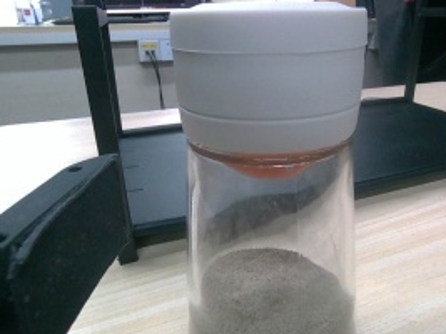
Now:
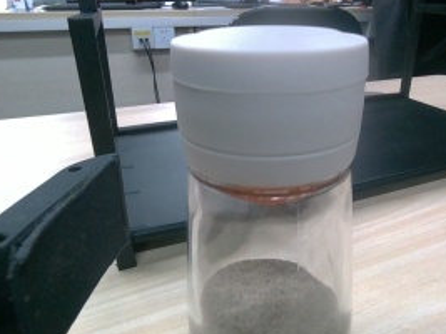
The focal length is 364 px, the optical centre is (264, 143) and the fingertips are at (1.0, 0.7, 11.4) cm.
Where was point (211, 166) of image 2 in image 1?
[210, 134]
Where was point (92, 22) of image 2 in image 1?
[95, 12]
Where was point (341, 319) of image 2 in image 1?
[345, 303]
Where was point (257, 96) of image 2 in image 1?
[255, 56]
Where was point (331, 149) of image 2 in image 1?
[331, 115]
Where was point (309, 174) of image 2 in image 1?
[310, 140]
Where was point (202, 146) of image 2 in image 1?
[201, 113]
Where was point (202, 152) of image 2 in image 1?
[201, 120]
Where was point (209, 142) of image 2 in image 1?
[206, 105]
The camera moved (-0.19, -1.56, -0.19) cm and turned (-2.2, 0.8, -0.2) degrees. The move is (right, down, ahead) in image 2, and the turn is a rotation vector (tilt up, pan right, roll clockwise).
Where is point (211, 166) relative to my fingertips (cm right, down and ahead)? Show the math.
Same point in image 1: (210, 134)
Lens distortion: small
With the camera's turn undone = (210, 134) rotated by (2.2, -0.8, 0.2) degrees = (205, 120)
Parallax in y = 120 - 166 = -46 px
Pixels from centre = 120 - 143 = -23 px
Depth = (focal length × move down - pixels from centre × move ahead) / parallax = (364 × (-1.56) - (-23) × (-0.19)) / (-46) = (-567.84 - 4.37) / (-46) = -572.21 / (-46) = 12.4 cm
Right of the camera = (x - centre x) × depth / focal length = (211 - 264) × 12.4 / 364 = -1.8 cm
Down from the camera = (y - centre y) × depth / focal length = (166 - 143) × 12.4 / 364 = 0.8 cm
Offset = (right, down, depth) - fingertips = (-1.8, 0.8, 12.4) - (1.0, 0.7, 11.4) = (-2.8, 0.1, 1.0) cm
Is that point where the fingertips would close? maybe
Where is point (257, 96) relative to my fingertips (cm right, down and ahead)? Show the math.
Same point in image 1: (255, 56)
Lens distortion: small
With the camera's turn undone = (255, 56) rotated by (2.2, -0.8, 0.2) degrees = (250, 41)
Parallax in y = 41 - 96 = -55 px
Pixels from centre = 41 - 143 = -102 px
Depth = (focal length × move down - pixels from centre × move ahead) / parallax = (364 × (-1.56) - (-102) × (-0.19)) / (-55) = (-567.84 - 19.38) / (-55) = -587.22 / (-55) = 10.7 cm
Right of the camera = (x - centre x) × depth / focal length = (257 - 264) × 10.7 / 364 = -0.2 cm
Down from the camera = (y - centre y) × depth / focal length = (96 - 143) × 10.7 / 364 = -1.4 cm
Offset = (right, down, depth) - fingertips = (-0.2, -1.4, 10.7) - (1.0, 0.7, 11.4) = (-1.2, -2.1, -0.7) cm
Is that point where the fingertips would close? no
